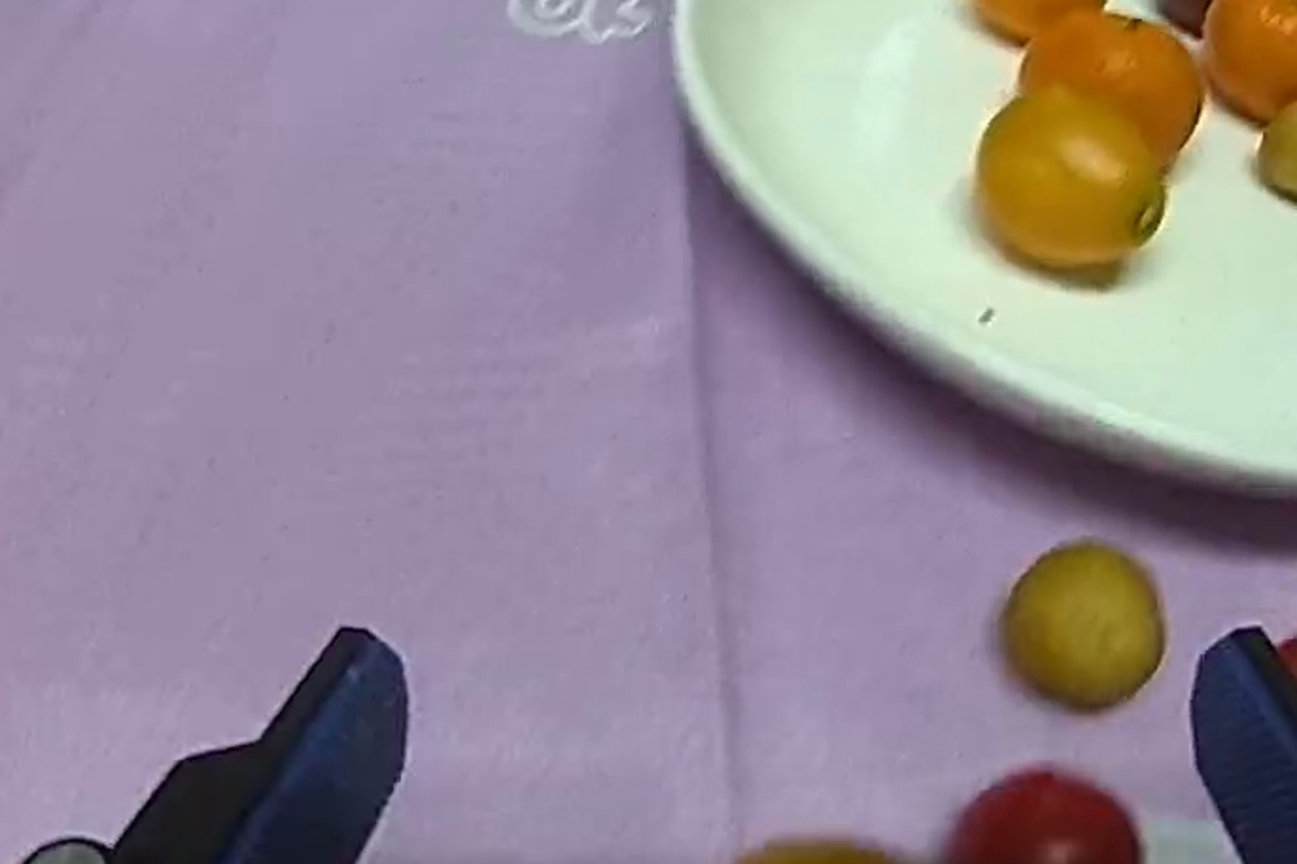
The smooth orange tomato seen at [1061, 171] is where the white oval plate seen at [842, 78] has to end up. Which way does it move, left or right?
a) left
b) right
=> b
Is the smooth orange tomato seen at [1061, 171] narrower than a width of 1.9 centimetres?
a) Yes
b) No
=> b
